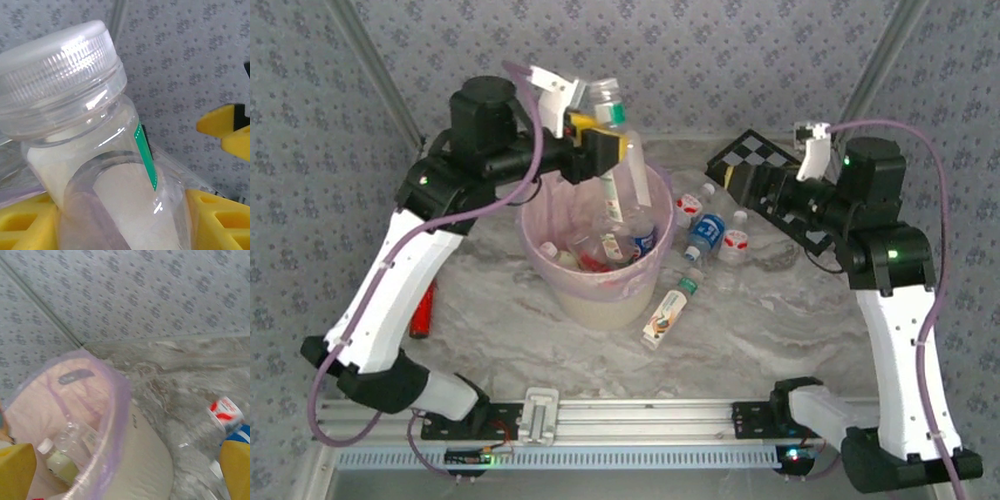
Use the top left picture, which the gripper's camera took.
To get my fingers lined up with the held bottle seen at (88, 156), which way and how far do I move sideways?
0.5 inches to the left.
